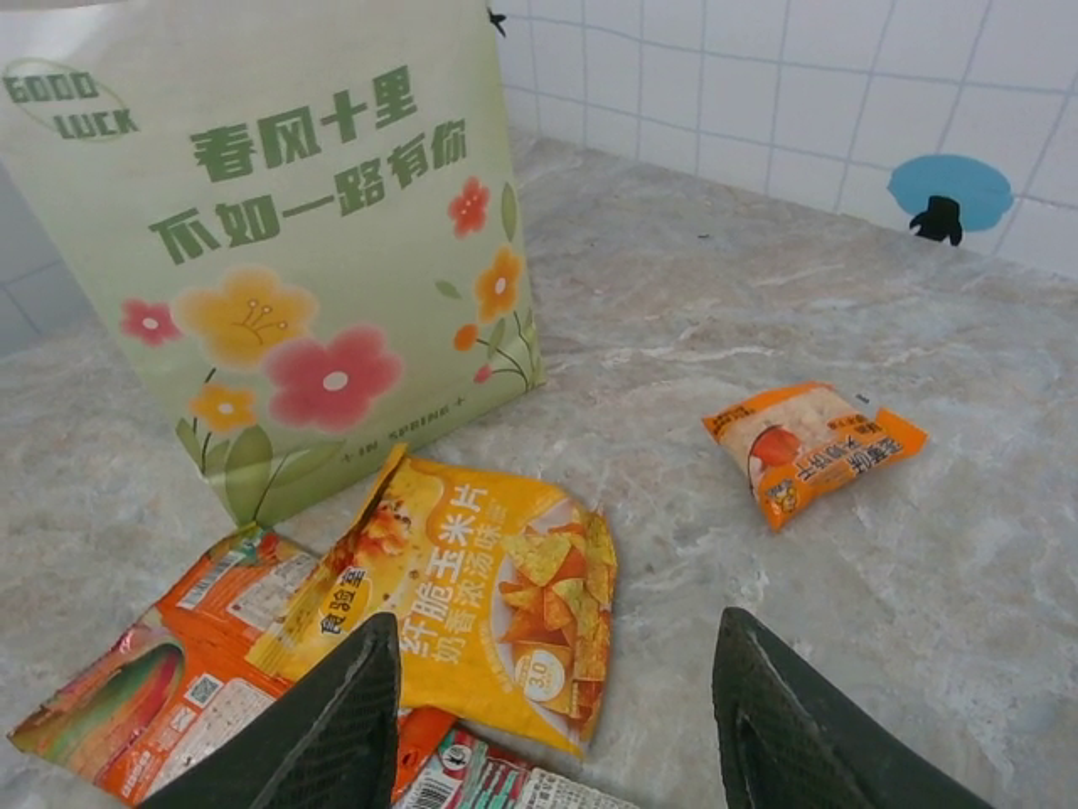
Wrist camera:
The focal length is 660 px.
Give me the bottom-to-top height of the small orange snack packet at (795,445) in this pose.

2.6cm

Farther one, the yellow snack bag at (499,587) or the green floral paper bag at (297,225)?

the yellow snack bag

